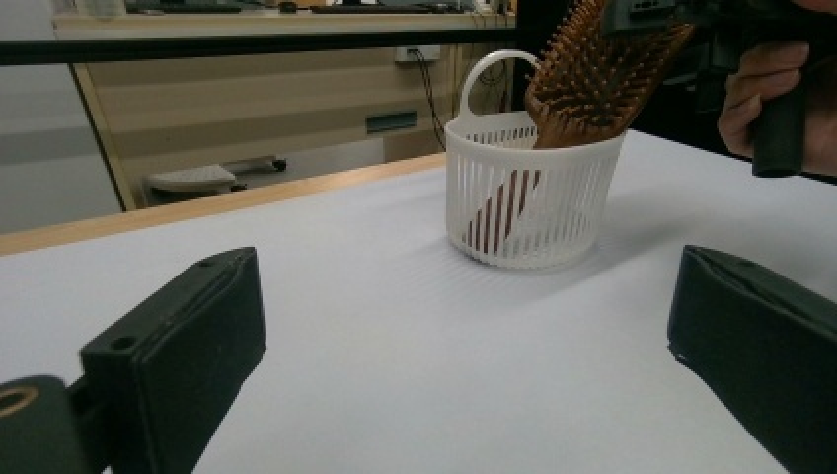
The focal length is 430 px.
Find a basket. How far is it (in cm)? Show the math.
Location: (528, 194)
Edges: (446, 141), (608, 185)
Apparent span = √((608 − 446)² + (185 − 141)²) = 168 px
Actual span ≈ 12.0 cm
Distance from the camera = focal length × actual span / apparent span = 430 × 12.0 / 168 = 30.7 cm
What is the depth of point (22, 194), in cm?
107.5
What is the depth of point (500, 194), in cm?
28.8
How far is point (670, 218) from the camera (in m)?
0.40
